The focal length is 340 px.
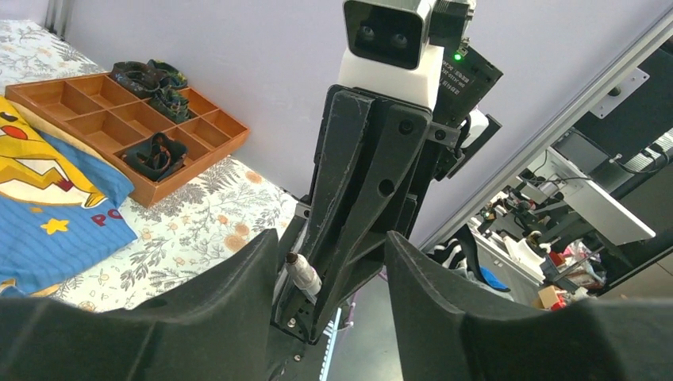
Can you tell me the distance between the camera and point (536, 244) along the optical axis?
134.9 cm

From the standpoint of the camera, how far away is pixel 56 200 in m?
0.453

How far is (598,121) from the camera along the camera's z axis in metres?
0.749

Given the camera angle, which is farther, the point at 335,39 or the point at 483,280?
the point at 483,280

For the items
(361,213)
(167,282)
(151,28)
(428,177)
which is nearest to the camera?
(361,213)

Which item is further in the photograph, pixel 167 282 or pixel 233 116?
pixel 233 116

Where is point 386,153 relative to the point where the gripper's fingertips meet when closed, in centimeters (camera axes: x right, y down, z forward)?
(2.7, -4.0, 2.6)

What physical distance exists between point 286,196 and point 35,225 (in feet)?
1.516

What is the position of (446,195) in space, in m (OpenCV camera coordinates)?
(0.255, 0.003, 0.803)

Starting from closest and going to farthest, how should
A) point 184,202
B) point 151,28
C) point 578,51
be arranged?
point 184,202 < point 578,51 < point 151,28

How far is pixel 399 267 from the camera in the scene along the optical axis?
0.357 ft

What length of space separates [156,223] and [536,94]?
74.2cm

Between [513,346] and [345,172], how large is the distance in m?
0.138

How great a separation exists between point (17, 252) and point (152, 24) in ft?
1.942

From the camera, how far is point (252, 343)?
96 mm

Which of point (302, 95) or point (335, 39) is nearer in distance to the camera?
point (335, 39)

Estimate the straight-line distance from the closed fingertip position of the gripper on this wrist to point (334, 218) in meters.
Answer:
0.026

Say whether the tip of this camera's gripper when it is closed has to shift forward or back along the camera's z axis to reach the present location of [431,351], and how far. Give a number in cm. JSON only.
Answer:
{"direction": "back", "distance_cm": 7.5}

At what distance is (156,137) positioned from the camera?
0.568 m

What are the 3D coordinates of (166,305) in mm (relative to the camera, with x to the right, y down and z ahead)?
(-34, 22, 68)

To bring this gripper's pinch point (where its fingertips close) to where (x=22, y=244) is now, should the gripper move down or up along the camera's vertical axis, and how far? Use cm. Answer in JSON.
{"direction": "down", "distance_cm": 3.9}

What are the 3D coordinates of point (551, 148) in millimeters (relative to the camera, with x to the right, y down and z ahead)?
(560, -119, 887)

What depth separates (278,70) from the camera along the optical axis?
30.03 inches

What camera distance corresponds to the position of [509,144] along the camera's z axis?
72.9cm

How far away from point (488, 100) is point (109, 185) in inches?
27.59

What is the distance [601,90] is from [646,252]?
3760 millimetres

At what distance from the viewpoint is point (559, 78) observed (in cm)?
66.1
